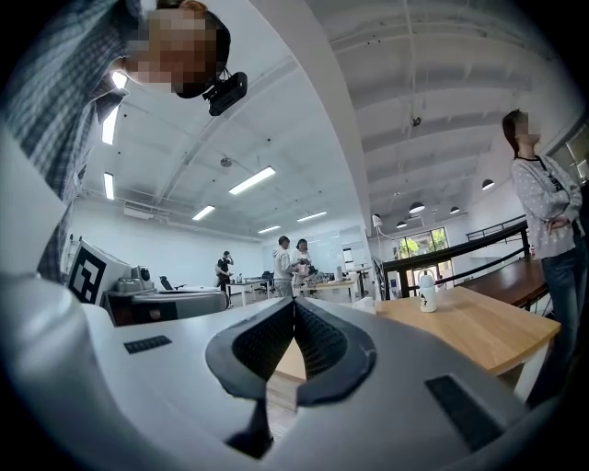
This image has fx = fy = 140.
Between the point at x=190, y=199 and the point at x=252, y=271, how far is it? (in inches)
roughly 156.0 in

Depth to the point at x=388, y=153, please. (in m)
3.174 m, roughly.

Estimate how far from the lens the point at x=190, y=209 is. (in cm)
Somewhere near 457.8 cm.

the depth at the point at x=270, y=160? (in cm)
Around 327.6 cm.

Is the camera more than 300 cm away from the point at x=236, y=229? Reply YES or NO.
YES

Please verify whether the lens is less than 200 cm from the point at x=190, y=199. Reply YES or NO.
NO

